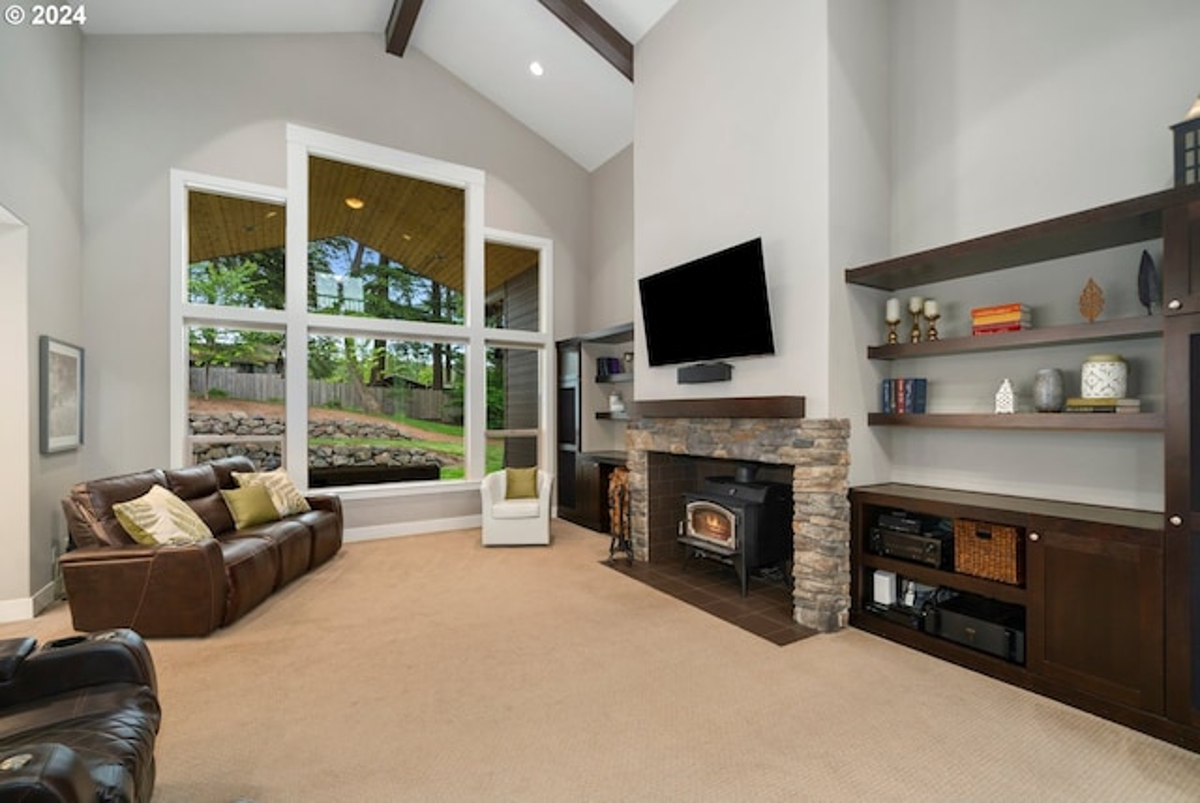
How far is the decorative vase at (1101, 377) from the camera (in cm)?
279.1
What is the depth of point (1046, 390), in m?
2.975
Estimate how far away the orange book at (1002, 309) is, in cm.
317.2
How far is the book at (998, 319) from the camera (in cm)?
314.9
